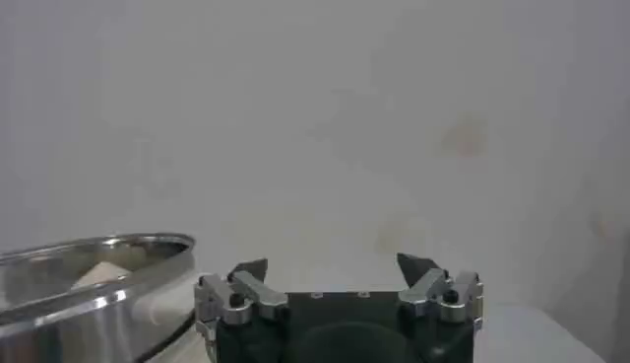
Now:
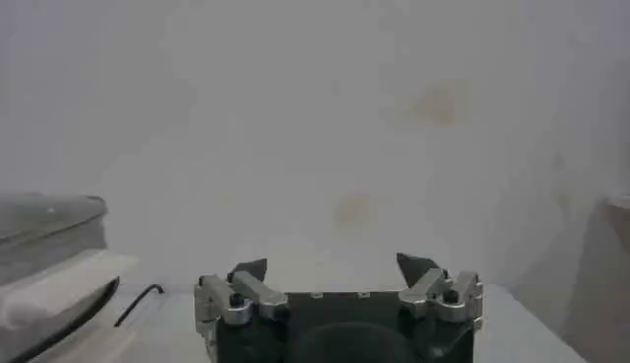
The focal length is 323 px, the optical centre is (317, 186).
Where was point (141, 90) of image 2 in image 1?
[204, 137]
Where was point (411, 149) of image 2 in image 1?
[442, 179]
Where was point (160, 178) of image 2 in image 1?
[219, 211]
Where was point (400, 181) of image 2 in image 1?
[433, 208]
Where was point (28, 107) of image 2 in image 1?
[114, 155]
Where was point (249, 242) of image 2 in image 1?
[297, 267]
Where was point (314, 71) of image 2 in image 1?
[351, 115]
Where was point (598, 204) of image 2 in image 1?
out of view
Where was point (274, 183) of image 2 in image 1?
[318, 214]
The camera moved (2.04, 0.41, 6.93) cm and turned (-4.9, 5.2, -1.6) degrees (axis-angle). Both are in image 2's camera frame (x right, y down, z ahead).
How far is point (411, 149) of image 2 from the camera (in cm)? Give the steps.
In image 1: (442, 179)
Lens distortion: small
Without the rotation = (442, 179) rotated by (4.9, -5.2, 1.6) degrees = (410, 155)
Shift in y = 155 - 149 = 6 px, too small to triangulate
Depth ~ 55.5 cm
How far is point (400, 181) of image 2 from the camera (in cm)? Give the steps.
In image 1: (433, 208)
Lens distortion: small
Without the rotation = (433, 208) rotated by (4.9, -5.2, 1.6) degrees = (400, 183)
Shift in y = 183 - 181 = 2 px, too small to triangulate
Depth ~ 56.5 cm
